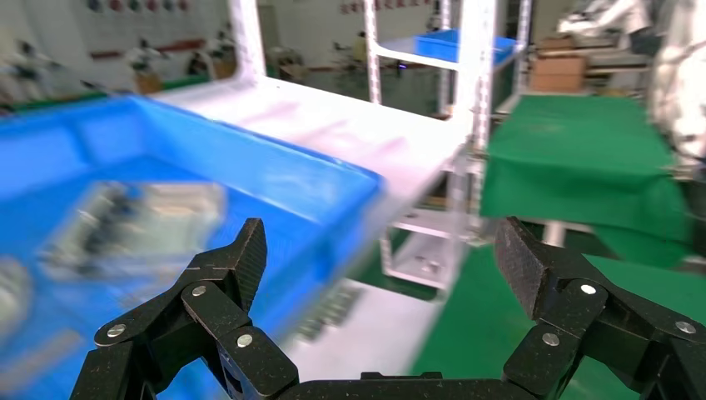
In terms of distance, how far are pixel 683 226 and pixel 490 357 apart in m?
1.02

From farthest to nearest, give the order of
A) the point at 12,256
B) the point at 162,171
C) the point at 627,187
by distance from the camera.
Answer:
1. the point at 627,187
2. the point at 162,171
3. the point at 12,256

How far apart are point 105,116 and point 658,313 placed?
0.51 m

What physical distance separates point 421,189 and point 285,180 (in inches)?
6.76

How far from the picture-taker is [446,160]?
0.52 m

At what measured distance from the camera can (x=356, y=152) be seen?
54.8 centimetres

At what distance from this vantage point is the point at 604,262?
720 millimetres

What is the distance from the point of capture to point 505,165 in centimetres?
130.9

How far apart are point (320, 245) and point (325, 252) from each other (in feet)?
0.04

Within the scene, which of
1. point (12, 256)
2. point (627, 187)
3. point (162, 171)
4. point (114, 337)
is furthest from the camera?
point (627, 187)

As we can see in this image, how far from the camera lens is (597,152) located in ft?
4.16

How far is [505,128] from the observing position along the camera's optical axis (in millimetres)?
1530

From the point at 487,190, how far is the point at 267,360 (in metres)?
1.40

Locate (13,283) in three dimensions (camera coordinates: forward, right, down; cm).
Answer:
(27.8, -26.3, 6.1)

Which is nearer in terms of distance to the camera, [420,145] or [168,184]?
[168,184]

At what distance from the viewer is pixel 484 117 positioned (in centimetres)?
131.8

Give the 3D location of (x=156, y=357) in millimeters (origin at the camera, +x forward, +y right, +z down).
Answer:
(96, -52, 41)

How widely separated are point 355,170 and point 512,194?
118.4 centimetres

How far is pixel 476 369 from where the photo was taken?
20.58 inches

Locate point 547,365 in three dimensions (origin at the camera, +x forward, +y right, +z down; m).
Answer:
(0.078, 0.042, 0.035)

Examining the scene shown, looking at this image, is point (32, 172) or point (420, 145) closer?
point (32, 172)

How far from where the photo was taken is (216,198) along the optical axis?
380 mm
